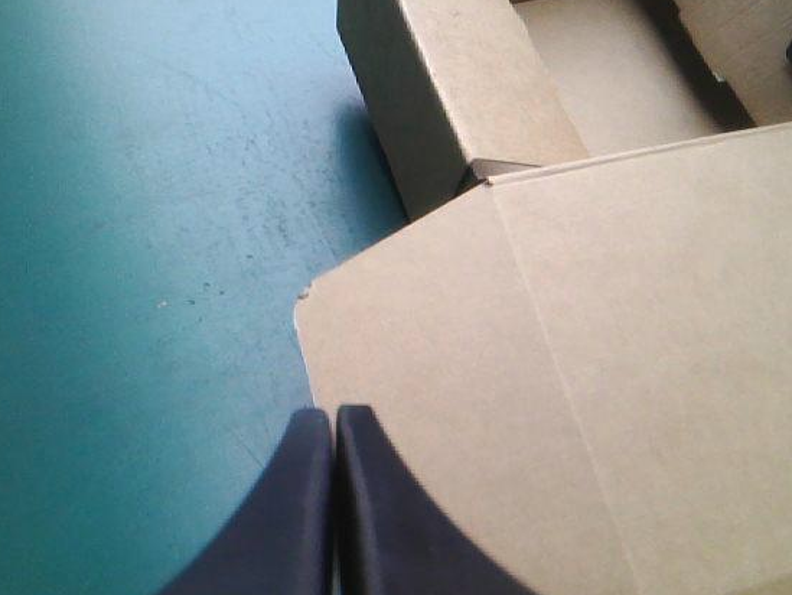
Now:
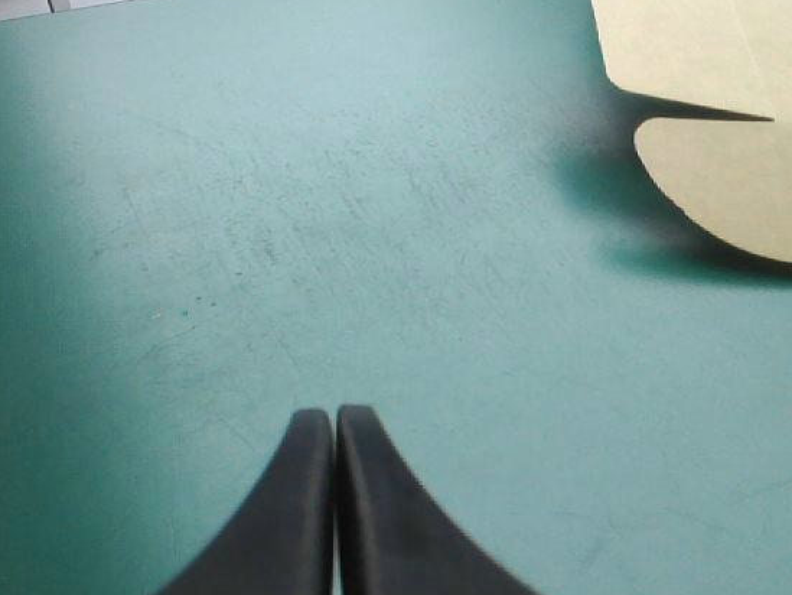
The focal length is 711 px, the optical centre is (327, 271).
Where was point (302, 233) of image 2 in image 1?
[318, 208]
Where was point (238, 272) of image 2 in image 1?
[249, 254]
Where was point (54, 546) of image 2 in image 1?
[58, 565]
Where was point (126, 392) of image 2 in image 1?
[130, 393]
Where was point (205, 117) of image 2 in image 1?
[216, 57]
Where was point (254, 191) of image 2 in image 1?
[268, 153]
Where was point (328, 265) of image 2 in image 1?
[344, 249]
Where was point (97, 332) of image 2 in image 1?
[100, 321]
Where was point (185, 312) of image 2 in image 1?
[192, 301]
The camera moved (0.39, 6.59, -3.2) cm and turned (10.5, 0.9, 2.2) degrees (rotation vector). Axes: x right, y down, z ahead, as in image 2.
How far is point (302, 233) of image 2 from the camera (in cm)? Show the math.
In image 1: (318, 208)
Lens distortion: small
Without the rotation = (318, 208) rotated by (-10.5, -0.9, -2.2) degrees = (307, 339)
Shift in y = 339 - 233 = 106 px
Pixels from centre = 339 - 271 = 68 px
Depth = (focal length · move down - pixels from centre · move ahead) / shift = (711 · 6.59 - 68 · (-3.2)) / 106 = (4685.49 - (-217.6)) / 106 = 4903.09 / 106 = 46.3 cm
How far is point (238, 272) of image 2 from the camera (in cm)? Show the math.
In image 1: (249, 254)
Lens distortion: small
Without the rotation = (249, 254) rotated by (-10.5, -0.9, -2.2) degrees = (238, 389)
Shift in y = 389 - 272 = 117 px
Pixels from centre = 389 - 271 = 118 px
Depth = (focal length · move down - pixels from centre · move ahead) / shift = (711 · 6.59 - 118 · (-3.2)) / 117 = (4685.49 - (-377.6)) / 117 = 5063.09 / 117 = 43.3 cm
